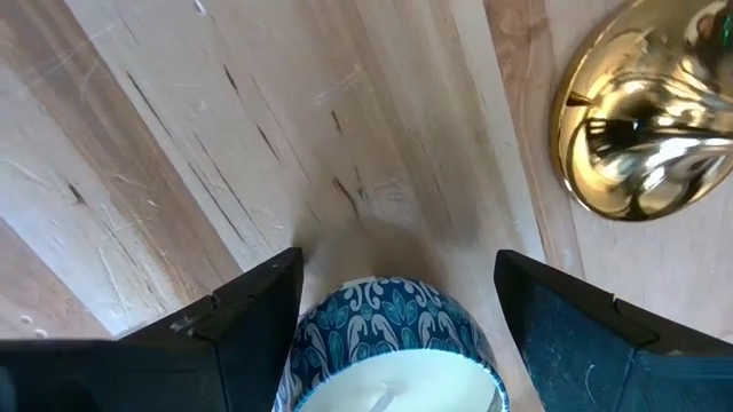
(1) Pulling the gold holder at pixel (x=643, y=116) toward the side edge of the photo it's farthest from: right or left?
Solution: left
(2) To centre the gold holder at pixel (x=643, y=116) in a zoomed-in view, which direction should the image itself be dragged, right or left?
Solution: left
